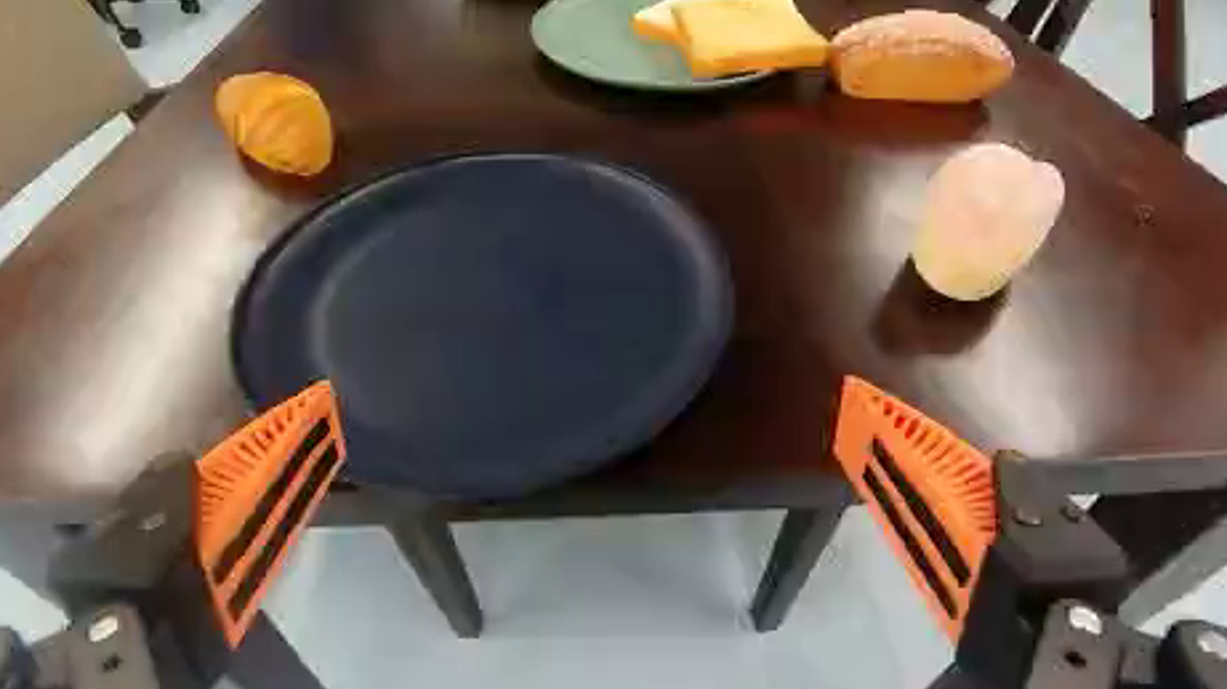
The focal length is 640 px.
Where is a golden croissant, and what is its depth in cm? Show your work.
Position in the image: (275, 123)
Opposite edges: (222, 126), (331, 126)
Size in pixels = 331 - 222 = 109 px
Actual size ~ 7.4 cm
Distance from the camera = focal length * actual size / size in pixels = 640 * 7.4 / 109 = 43.4 cm
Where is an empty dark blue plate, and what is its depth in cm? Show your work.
Position in the image: (485, 323)
Opposite edges: (232, 328), (730, 328)
Size in pixels = 730 - 232 = 498 px
Actual size ~ 23.8 cm
Distance from the camera = focal length * actual size / size in pixels = 640 * 23.8 / 498 = 30.6 cm
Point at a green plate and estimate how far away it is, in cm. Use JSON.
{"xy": [592, 35], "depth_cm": 60.8}
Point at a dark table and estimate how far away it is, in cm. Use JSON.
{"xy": [59, 328], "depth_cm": 32.9}
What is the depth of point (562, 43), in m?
0.588
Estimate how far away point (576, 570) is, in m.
0.933
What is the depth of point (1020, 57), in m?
0.571
